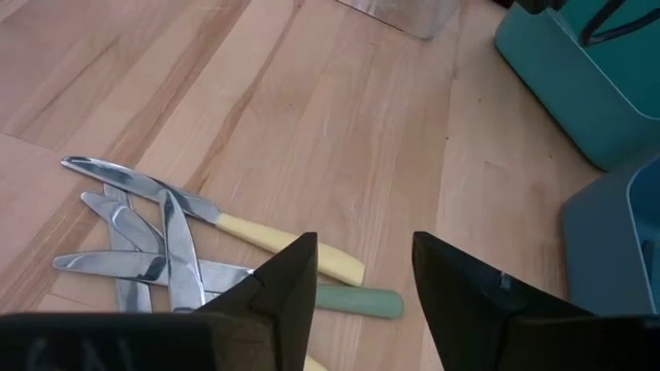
Where does the yellow-handled knife sit laterally compared with the fingertips? I need it in inches. Roughly is fine. Return JSON. Use signs: + is right.
=> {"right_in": -3}
Would a 1 inch advance of the TCP along its approach vector fall short of the pale green handle? Return JSON.
=> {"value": true}
Tell me how much farther the gripper must advance to line up with the yellow-handled knife. I need it in inches. Roughly is fine. Return JSON.
=> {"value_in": 4}
